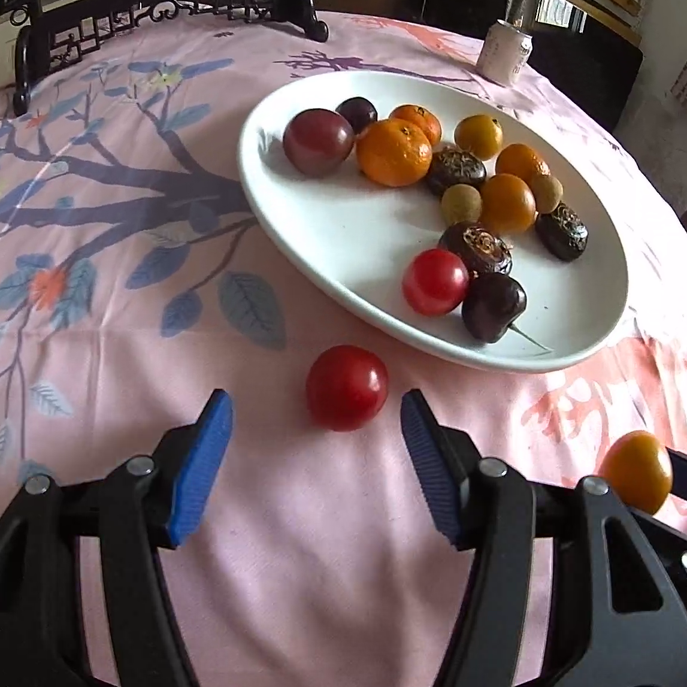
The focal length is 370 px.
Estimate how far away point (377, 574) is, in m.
0.107
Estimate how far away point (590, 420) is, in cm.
15.0
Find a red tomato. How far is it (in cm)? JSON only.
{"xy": [346, 384], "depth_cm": 12.1}
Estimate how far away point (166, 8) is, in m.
0.321
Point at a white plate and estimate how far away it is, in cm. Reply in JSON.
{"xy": [350, 233], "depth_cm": 18.6}
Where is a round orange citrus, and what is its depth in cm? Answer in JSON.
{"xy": [519, 160], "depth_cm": 20.3}
